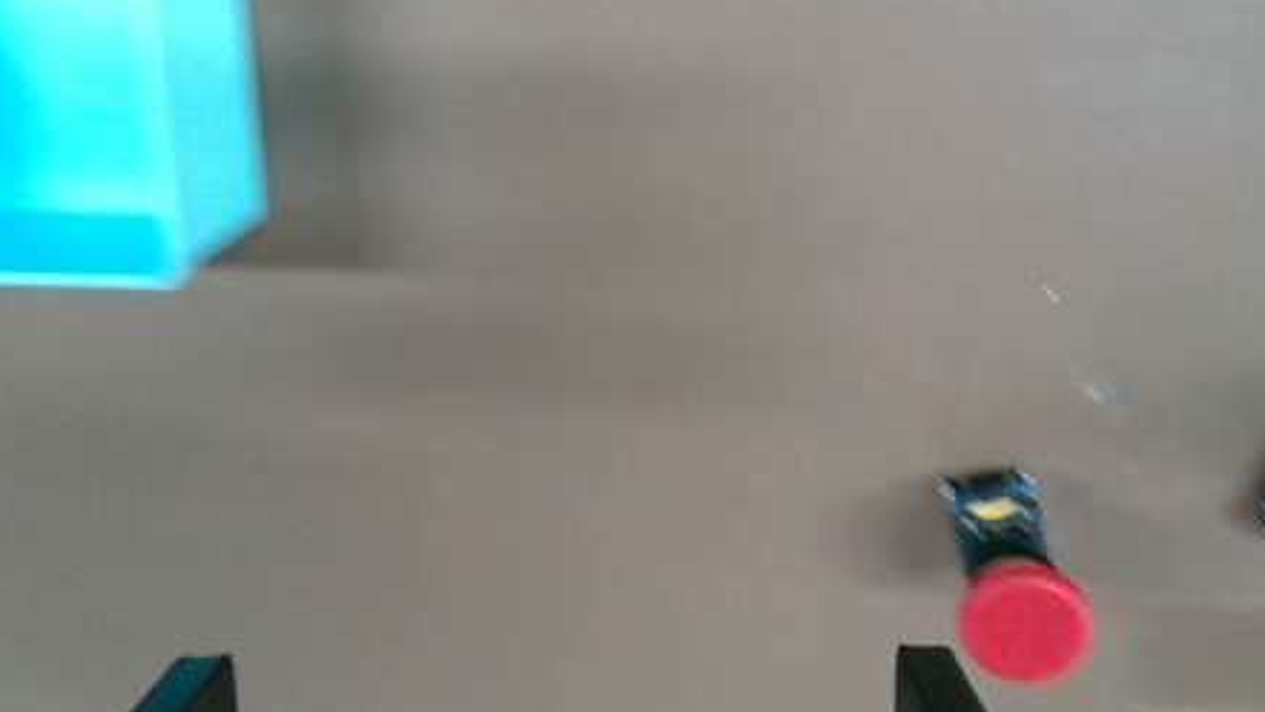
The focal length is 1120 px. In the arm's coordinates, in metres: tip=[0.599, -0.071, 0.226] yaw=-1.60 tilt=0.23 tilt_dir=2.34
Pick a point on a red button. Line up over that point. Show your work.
Red button: pixel (1025, 615)
Going straight down, the gripper lands at: (723, 264)
Gap right in the image ≈ 0.096 m
Gap up in the image ≈ -0.083 m
Image right, in the arm's axes = (cos(yaw), sin(yaw)) = (cos(-1.60), sin(-1.60)) = (-0.029, -1.000)
Image up, in the arm's axes = (-sin(yaw), cos(yaw)) = (1.000, -0.029)
Move = gap right × image right + gap up × image up = 0.096 × (-0.029, -1.000) + (-0.083) × (1.000, -0.029) = (-0.086, -0.094) m
New position = tip + move = (0.599, -0.071) + (-0.086, -0.094) = (0.513, -0.165) m
Distance to move = √((-0.086)² + (-0.094)²) = 0.127 m
Lined up before the move (within 0.02 m)? 0.127 ≥ 0.02, so no
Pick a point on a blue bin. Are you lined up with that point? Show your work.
Blue bin: pixel (18, 107)
Going straight down, the gripper lands at: (723, 264)
Gap right in the image ≈ -0.269 m
Gap up in the image ≈ 0.055 m
Image right, in the arm's axes = (cos(yaw), sin(yaw)) = (cos(-1.60), sin(-1.60)) = (-0.029, -1.000)
Image up, in the arm's axes = (-sin(yaw), cos(yaw)) = (1.000, -0.029)
Move = gap right × image right + gap up × image up = -0.269 × (-0.029, -1.000) + 0.055 × (1.000, -0.029) = (0.063, 0.267) m
New position = tip + move = (0.599, -0.071) + (0.063, 0.267) = (0.662, 0.196) m
Distance to move = √(0.063² + 0.267²) = 0.274 m
Lined up (within 0.02 m)? 0.274 ≥ 0.02, so no
